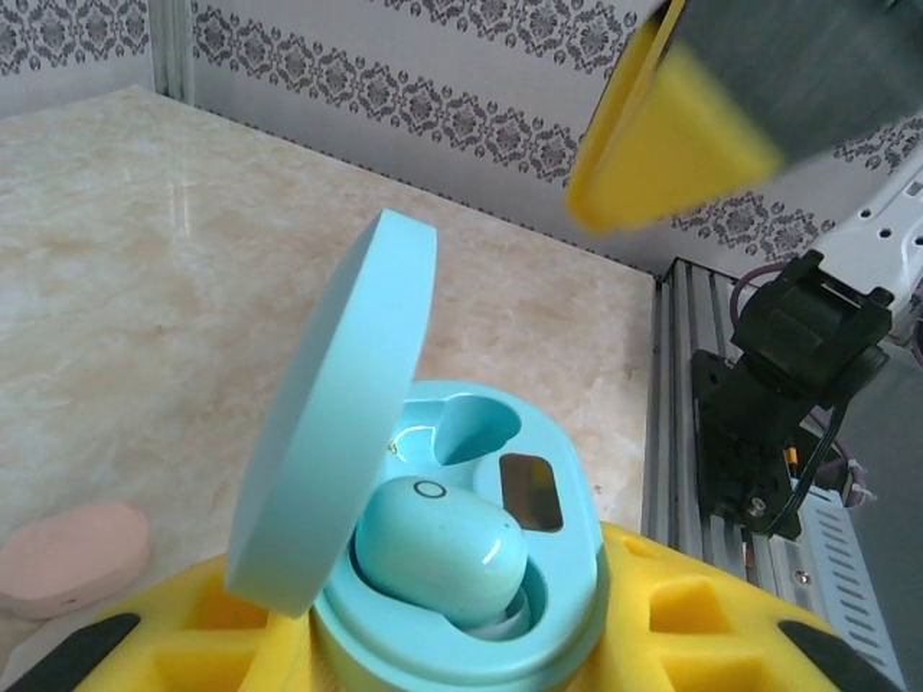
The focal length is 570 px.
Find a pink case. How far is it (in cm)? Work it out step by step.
Pixel: (72, 558)
Endpoints: (58, 515), (87, 603)
Apparent size = √((87 - 58)² + (603 - 515)²) = 93 px
True size ≈ 4.2 cm
Distance = focal length × true size / apparent size = 570 × 4.2 / 93 = 25.7 cm
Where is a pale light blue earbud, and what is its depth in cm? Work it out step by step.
Pixel: (437, 547)
Endpoints: (417, 604), (466, 492)
Apparent size = √((466 - 417)² + (604 - 492)²) = 122 px
True size ≈ 1.4 cm
Distance = focal length × true size / apparent size = 570 × 1.4 / 122 = 6.5 cm
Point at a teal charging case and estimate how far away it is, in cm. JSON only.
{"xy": [351, 426], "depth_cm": 5.2}
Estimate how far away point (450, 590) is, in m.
0.063
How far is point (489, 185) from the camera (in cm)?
74.5
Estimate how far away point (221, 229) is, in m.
0.523
